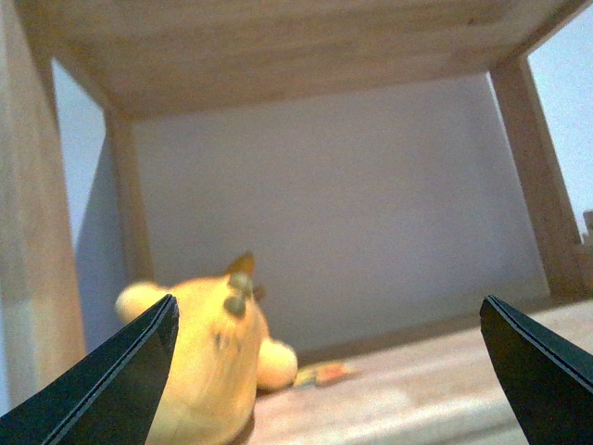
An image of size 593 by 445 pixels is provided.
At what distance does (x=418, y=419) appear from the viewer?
22.4 centimetres

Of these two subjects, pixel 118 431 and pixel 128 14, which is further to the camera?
pixel 128 14

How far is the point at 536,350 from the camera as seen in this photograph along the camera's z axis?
8.0 centimetres

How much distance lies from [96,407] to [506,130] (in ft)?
2.251

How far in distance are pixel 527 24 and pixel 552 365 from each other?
0.577 meters

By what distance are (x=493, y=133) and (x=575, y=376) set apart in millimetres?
631

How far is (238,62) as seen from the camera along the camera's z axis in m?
0.432

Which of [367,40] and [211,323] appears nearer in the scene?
[211,323]

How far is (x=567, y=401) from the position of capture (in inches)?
2.86

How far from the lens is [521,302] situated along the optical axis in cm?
56.7

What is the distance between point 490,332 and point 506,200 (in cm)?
58.0

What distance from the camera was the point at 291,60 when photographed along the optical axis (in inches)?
17.89

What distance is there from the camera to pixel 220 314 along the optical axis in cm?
25.7

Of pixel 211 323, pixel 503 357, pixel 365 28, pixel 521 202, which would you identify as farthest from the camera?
pixel 521 202

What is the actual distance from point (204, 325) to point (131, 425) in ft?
0.554

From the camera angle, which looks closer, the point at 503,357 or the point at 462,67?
the point at 503,357

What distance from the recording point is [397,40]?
46.6 cm

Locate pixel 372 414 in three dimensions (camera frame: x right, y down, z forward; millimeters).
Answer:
(50, 123, 239)

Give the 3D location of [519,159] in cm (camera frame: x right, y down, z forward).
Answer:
(35.7, -10.7, 58.7)

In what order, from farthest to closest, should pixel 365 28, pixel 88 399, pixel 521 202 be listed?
pixel 521 202, pixel 365 28, pixel 88 399

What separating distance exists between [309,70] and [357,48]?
0.220 feet

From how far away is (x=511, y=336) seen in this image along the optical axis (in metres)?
0.088

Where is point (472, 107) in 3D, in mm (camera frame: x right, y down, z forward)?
(292, -200, 611)
